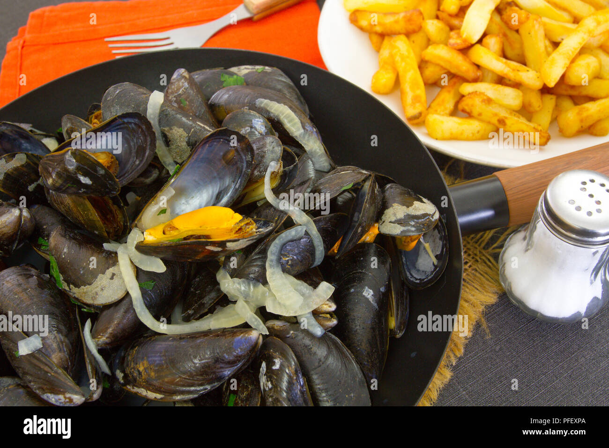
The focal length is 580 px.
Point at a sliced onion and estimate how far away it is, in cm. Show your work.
Location: (294, 215)
Edge pixels: (265, 175), (324, 255)
Apparent size = √((324 - 265)² + (255 - 175)²) = 99 px
Real size ≈ 4.4 cm
Distance from the camera = focal length · real size / apparent size = 580 · 4.4 / 99 = 25.8 cm
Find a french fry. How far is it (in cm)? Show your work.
Location: (501, 116)
Edge pixels: (462, 98), (549, 138)
Apparent size = √((549 - 462)² + (138 - 98)²) = 96 px
Real size ≈ 5.6 cm
Distance from the camera = focal length · real size / apparent size = 580 · 5.6 / 96 = 33.8 cm
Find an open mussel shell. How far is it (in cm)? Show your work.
Location: (184, 362)
Edge pixels: (116, 376), (259, 347)
Apparent size = √((259 - 116)² + (376 - 347)²) = 146 px
Real size ≈ 6.0 cm
Distance from the camera = focal length · real size / apparent size = 580 · 6.0 / 146 = 23.8 cm
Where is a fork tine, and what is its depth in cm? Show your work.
Location: (142, 44)
Edge pixels: (107, 46), (172, 42)
Apparent size = √((172 - 107)² + (46 - 42)²) = 65 px
Real size ≈ 4.6 cm
Distance from the camera = focal length · real size / apparent size = 580 · 4.6 / 65 = 41.0 cm
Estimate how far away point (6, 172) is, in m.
0.27
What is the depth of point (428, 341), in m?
0.26
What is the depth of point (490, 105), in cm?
33.4
